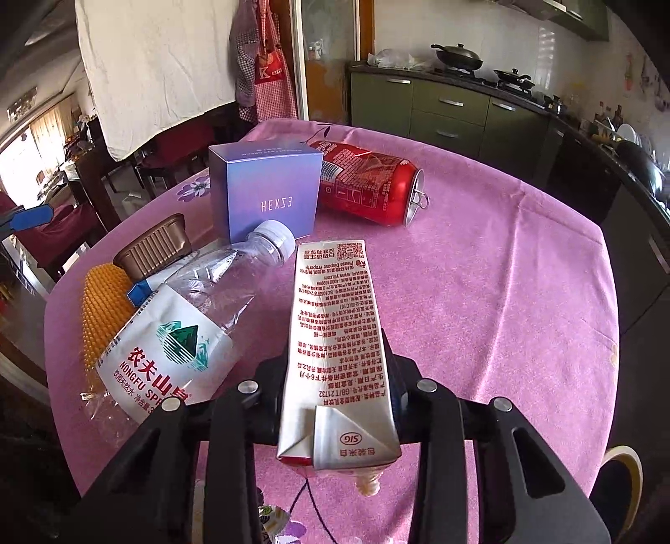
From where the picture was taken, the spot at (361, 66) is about 120.7 cm away.
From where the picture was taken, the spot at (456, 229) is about 22.5 cm away.
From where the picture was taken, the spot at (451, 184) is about 27.7 cm away.
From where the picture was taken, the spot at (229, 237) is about 17.6 cm away.
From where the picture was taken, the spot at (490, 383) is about 13.0 cm away.
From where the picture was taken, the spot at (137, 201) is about 181.7 cm away.
